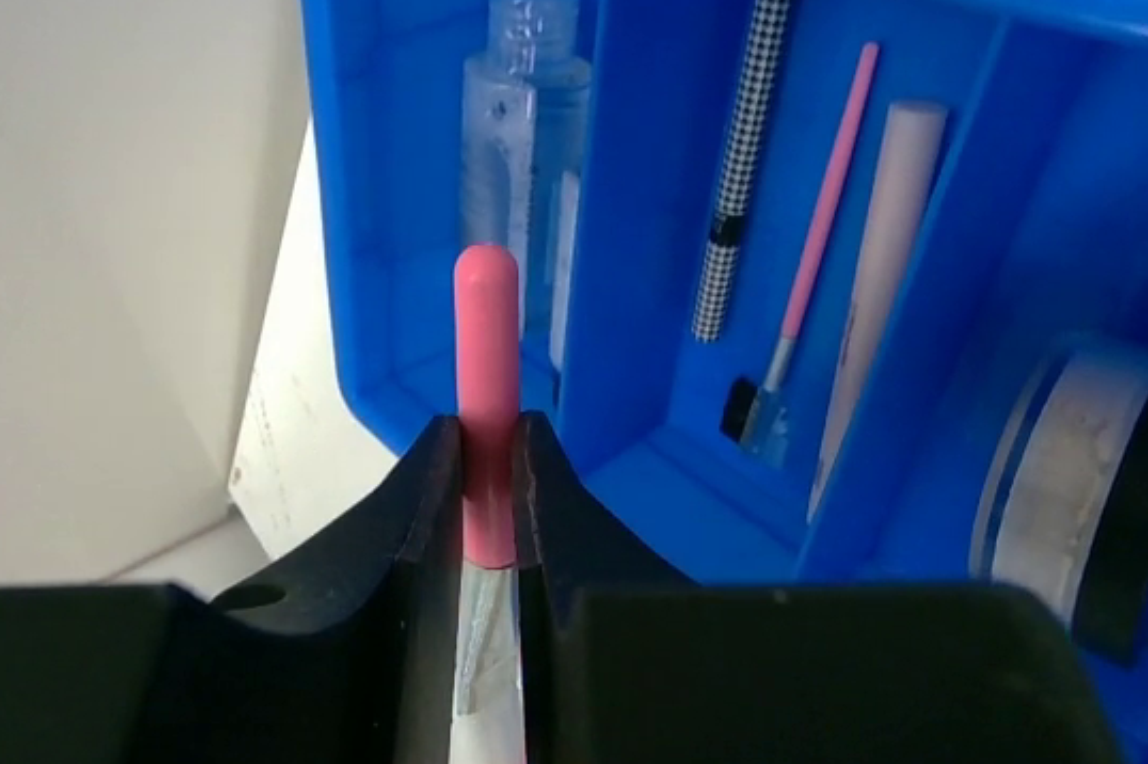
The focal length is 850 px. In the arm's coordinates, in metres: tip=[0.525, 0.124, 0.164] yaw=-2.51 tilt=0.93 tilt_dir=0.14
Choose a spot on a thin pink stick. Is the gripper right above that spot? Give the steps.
Thin pink stick: pixel (848, 131)
Spot straight below the gripper: (850, 253)
Gap right in the picture ≈ -0.008 m
Gap up in the picture ≈ 0.030 m
Picture right, in the arm's axes = (cos(yaw), sin(yaw)) = (cos(-2.51), sin(-2.51)) = (-0.807, -0.590)
Picture up, in the arm's axes = (-sin(yaw), cos(yaw)) = (0.590, -0.807)
Move = gap right × picture right + gap up × picture up = -0.008 × (-0.807, -0.590) + 0.030 × (0.590, -0.807) = (0.024, -0.019) m
New position = tip + move = (0.525, 0.124) + (0.024, -0.019) = (0.549, 0.105) m
Distance to move = √(0.024² + (-0.019)²) = 0.031 m
Lined up (within 0.02 m)? 0.031 ≥ 0.02, so no
